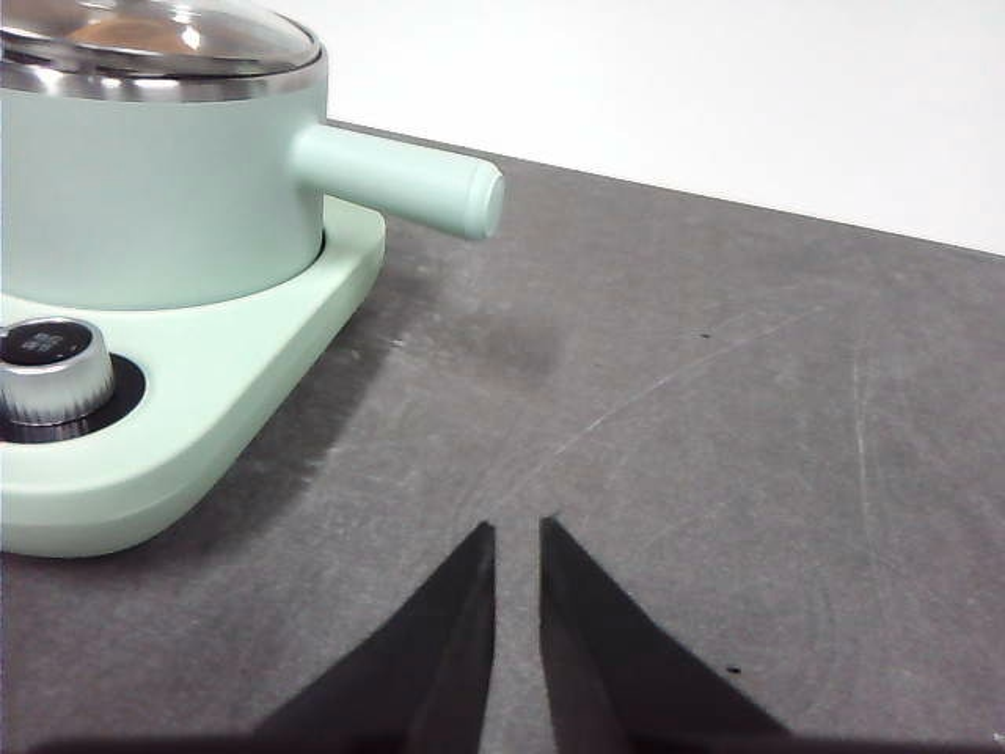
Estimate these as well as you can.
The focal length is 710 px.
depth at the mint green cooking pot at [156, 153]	24.6 cm
